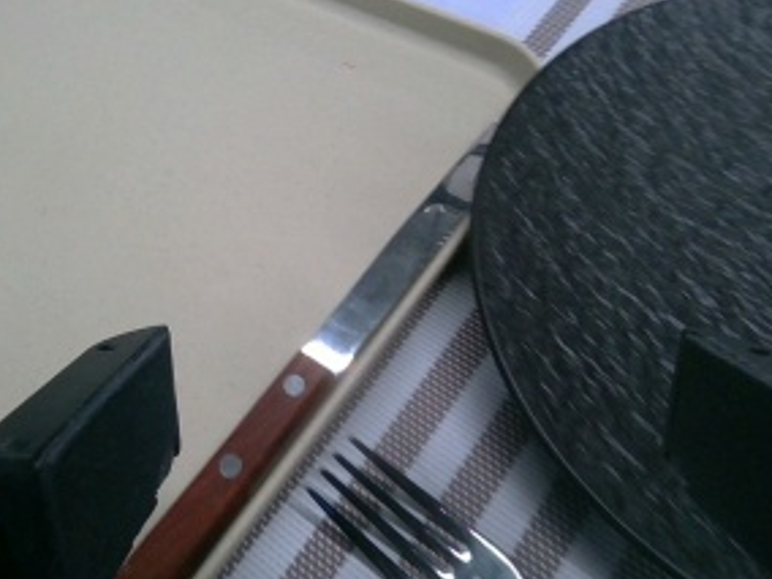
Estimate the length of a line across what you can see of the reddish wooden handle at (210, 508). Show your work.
Actual size ≈ 1.4 cm
Edges: (186, 490), (230, 523)
Apparent size = √((230 - 186)² + (523 - 490)²) = 55 px
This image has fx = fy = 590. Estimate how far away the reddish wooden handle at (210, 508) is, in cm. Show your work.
Depth = focal length · actual size / apparent size = 590 · 1.4 / 55 = 15.0 cm
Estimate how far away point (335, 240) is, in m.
0.197
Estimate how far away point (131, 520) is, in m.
0.081
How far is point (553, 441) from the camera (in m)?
0.141
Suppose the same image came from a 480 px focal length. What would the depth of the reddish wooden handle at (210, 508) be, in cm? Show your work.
Depth = focal length · actual size / apparent size = 480 · 1.4 / 55 = 12.2 cm
